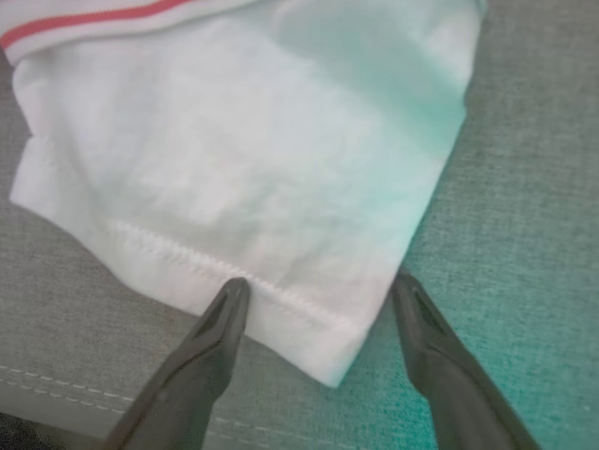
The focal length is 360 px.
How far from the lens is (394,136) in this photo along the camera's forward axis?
0.323ft

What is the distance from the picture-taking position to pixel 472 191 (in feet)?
0.314

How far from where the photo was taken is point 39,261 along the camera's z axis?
4.74 inches

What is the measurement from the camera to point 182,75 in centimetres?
10.9

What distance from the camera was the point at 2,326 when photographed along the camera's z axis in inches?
4.85

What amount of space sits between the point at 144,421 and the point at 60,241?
81 mm

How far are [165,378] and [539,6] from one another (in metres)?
0.135

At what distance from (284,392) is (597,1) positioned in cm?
14.1

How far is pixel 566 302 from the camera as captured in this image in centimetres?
8.8

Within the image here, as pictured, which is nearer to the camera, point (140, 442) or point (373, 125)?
point (140, 442)

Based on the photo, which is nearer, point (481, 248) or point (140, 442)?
point (140, 442)

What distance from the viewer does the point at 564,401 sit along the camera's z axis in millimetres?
85

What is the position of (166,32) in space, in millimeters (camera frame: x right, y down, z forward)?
(-39, -56, 110)

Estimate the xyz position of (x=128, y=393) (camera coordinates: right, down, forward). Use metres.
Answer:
(-0.055, 0.054, 0.112)

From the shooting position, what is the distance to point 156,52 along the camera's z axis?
0.363 ft

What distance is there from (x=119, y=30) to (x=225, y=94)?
0.118 feet

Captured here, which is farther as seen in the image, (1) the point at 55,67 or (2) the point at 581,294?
(1) the point at 55,67

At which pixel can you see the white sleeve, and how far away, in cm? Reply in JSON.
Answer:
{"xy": [240, 134], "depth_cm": 10.4}
